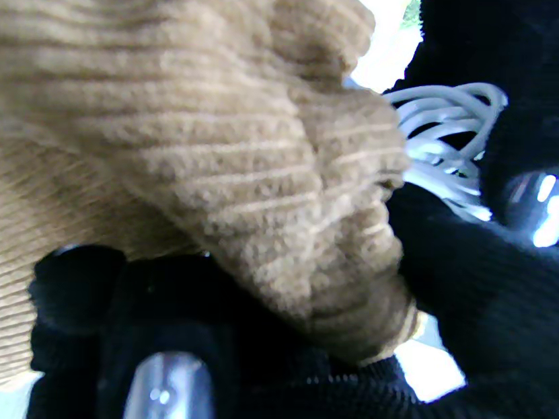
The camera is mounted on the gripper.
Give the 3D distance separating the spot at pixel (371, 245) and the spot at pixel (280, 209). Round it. 2 centimeters
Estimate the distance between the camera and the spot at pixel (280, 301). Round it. 7 centimeters
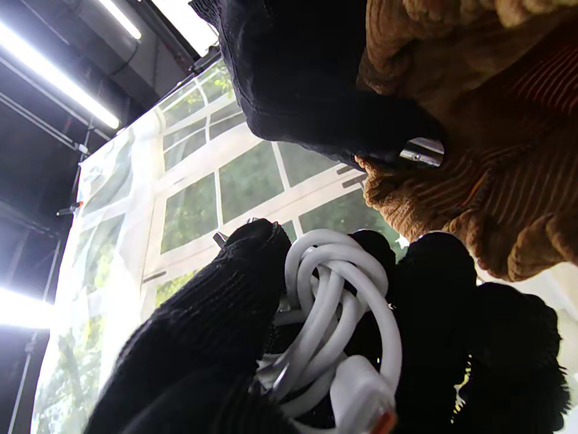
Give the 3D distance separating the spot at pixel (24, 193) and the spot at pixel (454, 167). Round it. 285 centimeters
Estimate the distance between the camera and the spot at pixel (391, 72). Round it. 12 centimeters
